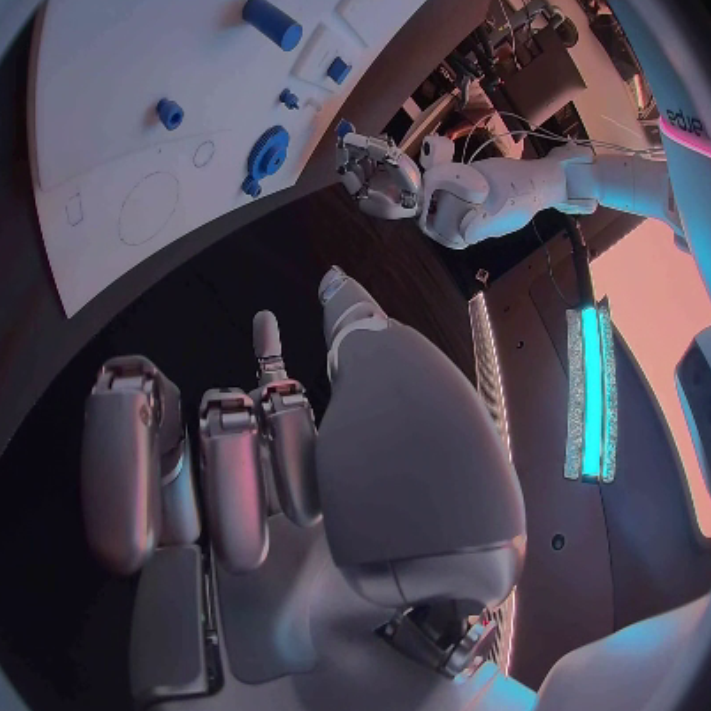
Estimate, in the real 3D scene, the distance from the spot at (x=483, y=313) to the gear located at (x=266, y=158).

270.8 cm

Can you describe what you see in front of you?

A large grey robotic hand fills the foreground, and another white robotic arm and hand reach in from the right. At the upper left is a white surface with several blue parts, including a toothed wheel and a cylinder, along with some drawn outlines. A bright cyan light strip glows on the right, and cables and equipment clutter the background.

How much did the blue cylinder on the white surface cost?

I can't tell from the photo.

